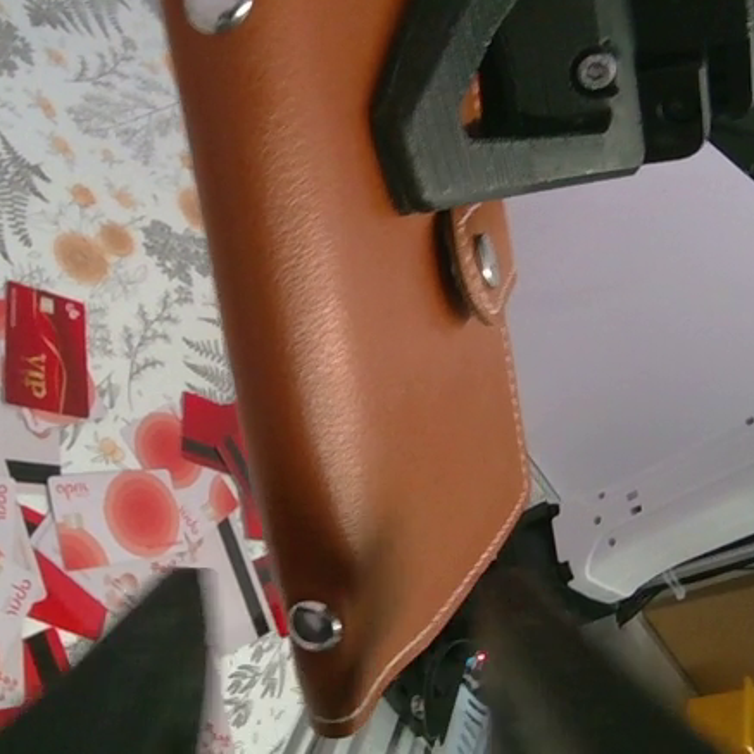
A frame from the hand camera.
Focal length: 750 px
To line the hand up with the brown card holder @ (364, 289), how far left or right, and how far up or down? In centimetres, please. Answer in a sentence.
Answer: You'd go 0 cm right and 4 cm up.
